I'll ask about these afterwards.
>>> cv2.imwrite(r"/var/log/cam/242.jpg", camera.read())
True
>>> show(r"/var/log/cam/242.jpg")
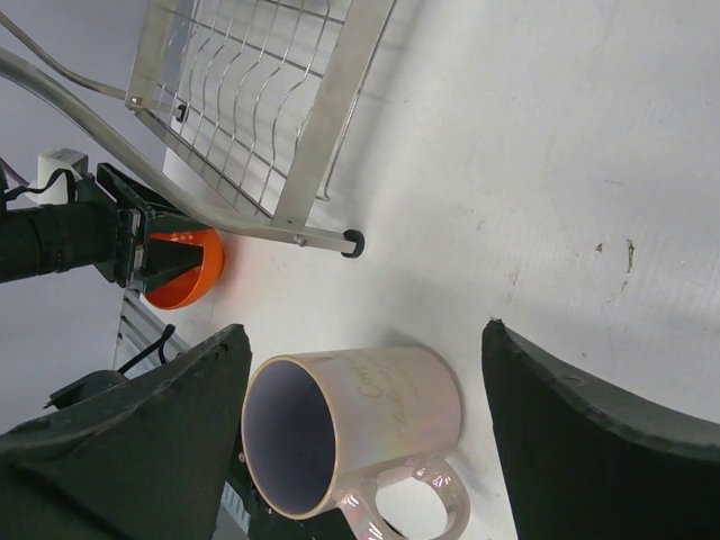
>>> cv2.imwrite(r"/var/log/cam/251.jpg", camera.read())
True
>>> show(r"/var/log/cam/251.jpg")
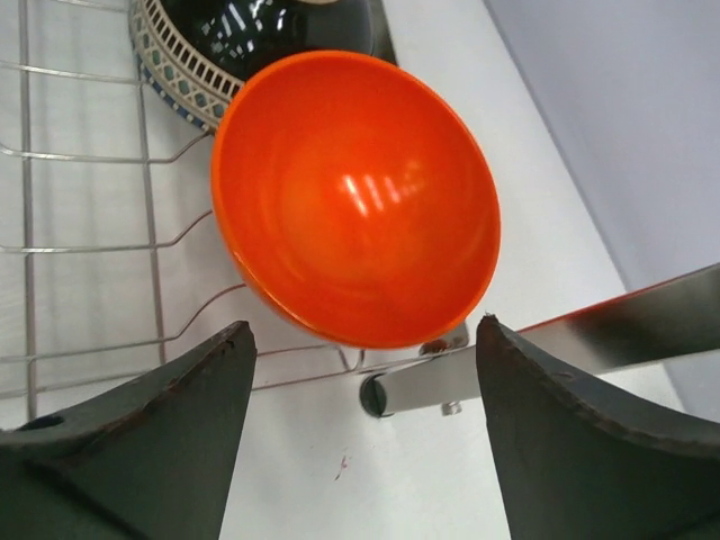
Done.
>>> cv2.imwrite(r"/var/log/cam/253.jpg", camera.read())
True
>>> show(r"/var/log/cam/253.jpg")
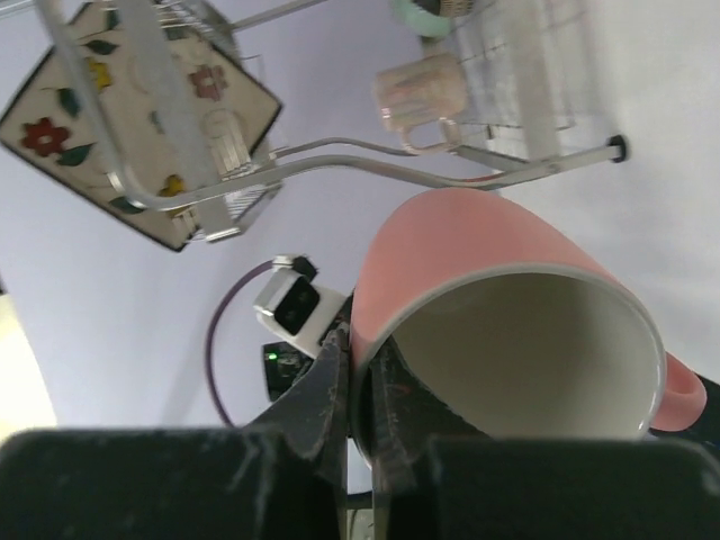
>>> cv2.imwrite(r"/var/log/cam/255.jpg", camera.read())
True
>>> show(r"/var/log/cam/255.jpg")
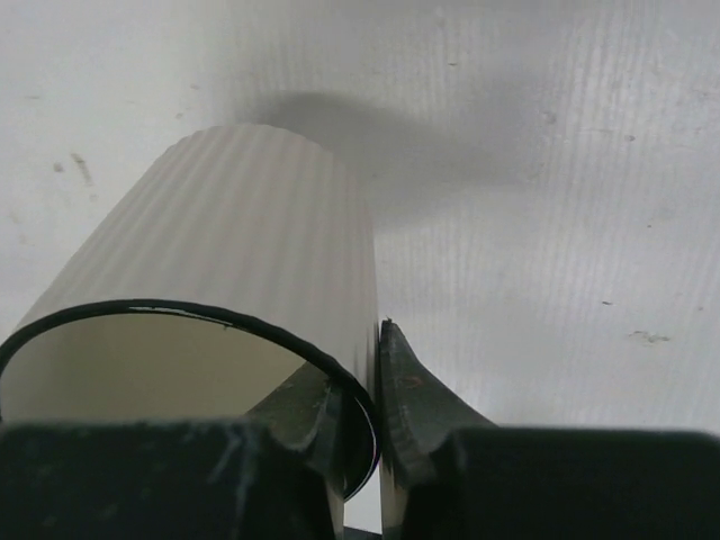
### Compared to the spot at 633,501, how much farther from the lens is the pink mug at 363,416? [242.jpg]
7.3 inches

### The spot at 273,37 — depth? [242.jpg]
19.2 inches

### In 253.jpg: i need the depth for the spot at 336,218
34.6 inches

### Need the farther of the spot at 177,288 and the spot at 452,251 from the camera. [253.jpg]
the spot at 177,288

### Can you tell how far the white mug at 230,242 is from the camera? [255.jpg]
4.2 inches

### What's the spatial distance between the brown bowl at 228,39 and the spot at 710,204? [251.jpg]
13.9 inches

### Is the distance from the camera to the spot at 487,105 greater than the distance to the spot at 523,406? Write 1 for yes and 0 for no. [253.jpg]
1

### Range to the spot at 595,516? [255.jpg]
1.2 inches

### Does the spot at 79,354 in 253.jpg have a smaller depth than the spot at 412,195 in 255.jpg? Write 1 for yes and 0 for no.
0

